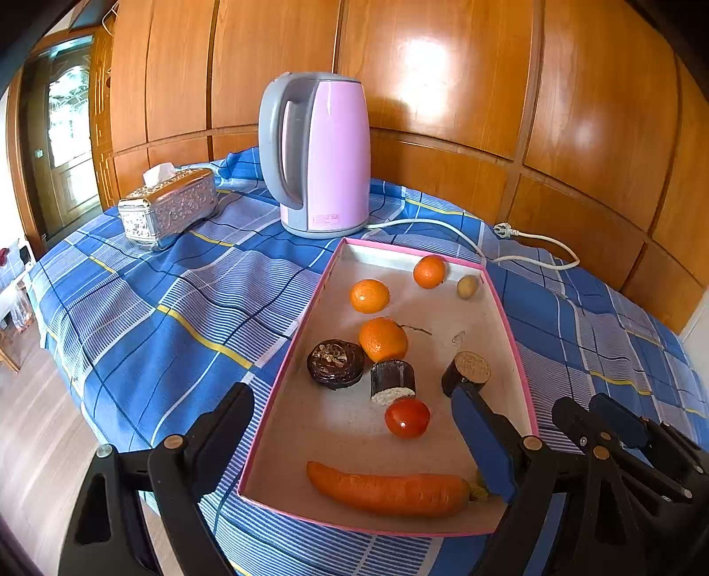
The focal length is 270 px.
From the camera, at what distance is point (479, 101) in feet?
1.161

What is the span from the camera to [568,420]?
10.8 cm

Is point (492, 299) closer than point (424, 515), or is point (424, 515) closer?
point (424, 515)

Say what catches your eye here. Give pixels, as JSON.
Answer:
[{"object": "wood panelling", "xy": [426, 67]}]

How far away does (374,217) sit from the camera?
462 mm

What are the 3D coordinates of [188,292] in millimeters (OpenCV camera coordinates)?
(-184, -18, 268)

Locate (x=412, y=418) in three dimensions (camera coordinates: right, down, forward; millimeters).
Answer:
(40, 72, 165)

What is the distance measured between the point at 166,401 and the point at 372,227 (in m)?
0.376

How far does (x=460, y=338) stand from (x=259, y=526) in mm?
240

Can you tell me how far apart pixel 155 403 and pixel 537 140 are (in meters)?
0.672

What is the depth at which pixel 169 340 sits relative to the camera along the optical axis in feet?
0.708

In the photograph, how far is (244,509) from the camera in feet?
0.412

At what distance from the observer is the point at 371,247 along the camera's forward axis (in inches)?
13.17

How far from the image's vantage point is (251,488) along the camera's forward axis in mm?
126

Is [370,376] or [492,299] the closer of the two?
[370,376]

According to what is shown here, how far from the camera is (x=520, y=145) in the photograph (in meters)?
0.376

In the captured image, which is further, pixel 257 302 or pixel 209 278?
pixel 209 278

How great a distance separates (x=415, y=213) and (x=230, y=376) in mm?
455
